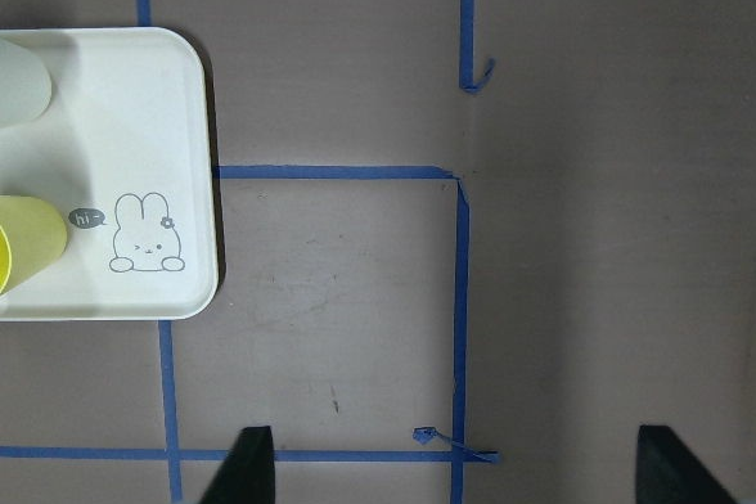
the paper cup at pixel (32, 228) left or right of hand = left
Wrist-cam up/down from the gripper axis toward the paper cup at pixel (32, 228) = up
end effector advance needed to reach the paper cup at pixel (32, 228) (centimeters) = 26.2
